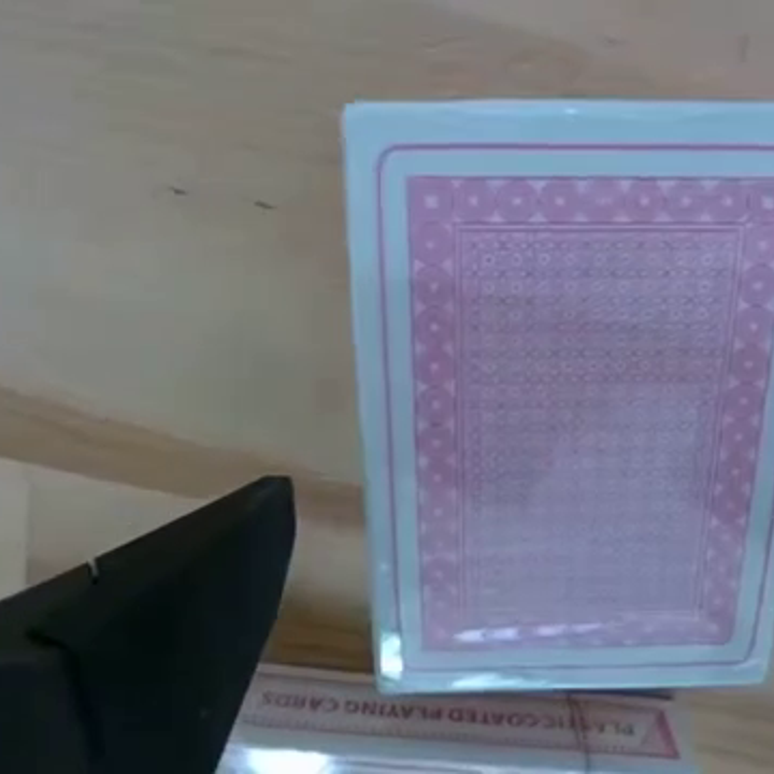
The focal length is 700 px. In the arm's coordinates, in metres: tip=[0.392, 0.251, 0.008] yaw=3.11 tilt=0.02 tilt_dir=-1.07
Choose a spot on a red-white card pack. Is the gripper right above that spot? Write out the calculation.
Red-white card pack: pixel (596, 388)
Spot straight below the gripper: (552, 509)
Offset right in the picture: about 0.004 m
Offset up in the picture: about 0.022 m
Picture right, in the arm's axes = (cos(yaw), sin(yaw)) = (cos(3.11), sin(3.11)) = (-1.000, 0.032)
Picture up, in the arm's axes = (-sin(yaw), cos(yaw)) = (-0.032, -1.000)
Move = offset right * picture right + offset up * picture up = 0.004 * (-1.000, 0.032) + 0.022 * (-0.032, -1.000) = (-0.005, -0.022) m
Target = tip + move = (0.392, 0.251) + (-0.005, -0.022) = (0.387, 0.229) m
Distance to move = sqrt((-0.005)^2 + (-0.022)^2) = 0.023 m
Lined up (within 0.02 m)? 0.023 >= 0.02, so no
